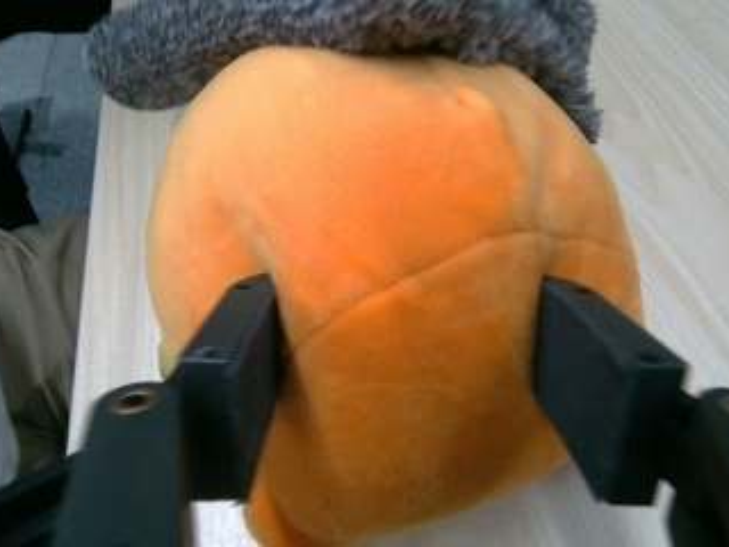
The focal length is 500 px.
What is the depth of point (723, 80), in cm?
25.3
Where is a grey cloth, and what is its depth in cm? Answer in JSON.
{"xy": [160, 46], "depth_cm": 13.3}
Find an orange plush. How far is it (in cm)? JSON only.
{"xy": [388, 178], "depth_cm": 8.4}
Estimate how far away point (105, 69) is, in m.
0.14
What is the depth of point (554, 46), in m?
0.13
